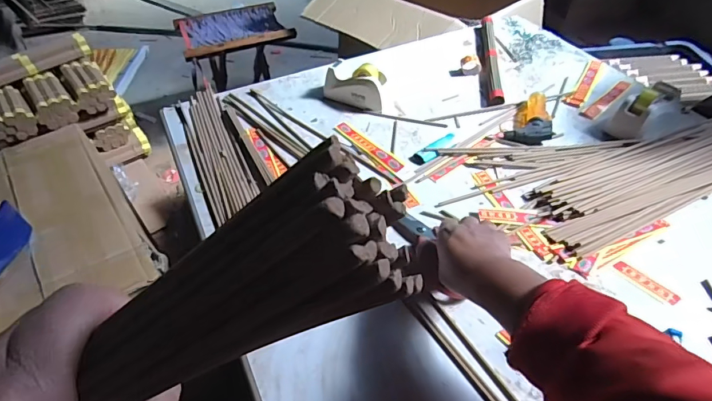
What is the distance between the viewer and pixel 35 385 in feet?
0.411

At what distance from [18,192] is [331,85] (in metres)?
0.524

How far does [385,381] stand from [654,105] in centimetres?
57.4

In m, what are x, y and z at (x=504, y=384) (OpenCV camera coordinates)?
(0.142, 0.177, 0.441)

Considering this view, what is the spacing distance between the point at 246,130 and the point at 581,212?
495 millimetres

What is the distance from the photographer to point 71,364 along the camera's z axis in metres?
0.133

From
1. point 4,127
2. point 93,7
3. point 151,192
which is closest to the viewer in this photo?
point 4,127

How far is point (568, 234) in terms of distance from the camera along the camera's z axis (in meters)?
0.562

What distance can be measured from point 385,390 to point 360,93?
0.483 metres

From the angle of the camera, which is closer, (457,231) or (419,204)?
(457,231)

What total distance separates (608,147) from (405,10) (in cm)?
57.6

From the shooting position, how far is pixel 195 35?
1261 mm

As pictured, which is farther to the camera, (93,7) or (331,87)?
(93,7)

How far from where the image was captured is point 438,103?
2.551 feet

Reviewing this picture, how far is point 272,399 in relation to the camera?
427mm

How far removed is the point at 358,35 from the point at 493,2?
45.3 centimetres

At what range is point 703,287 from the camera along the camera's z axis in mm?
531

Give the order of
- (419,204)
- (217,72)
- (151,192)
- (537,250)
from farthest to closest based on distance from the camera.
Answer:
(217,72) > (151,192) > (419,204) > (537,250)

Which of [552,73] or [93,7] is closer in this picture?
[552,73]

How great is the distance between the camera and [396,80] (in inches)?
33.09

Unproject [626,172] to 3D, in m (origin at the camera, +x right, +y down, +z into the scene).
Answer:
(0.358, -0.037, 0.621)

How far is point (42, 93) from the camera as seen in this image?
3.543 ft

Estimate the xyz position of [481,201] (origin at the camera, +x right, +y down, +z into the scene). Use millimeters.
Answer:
(167, 1, 614)
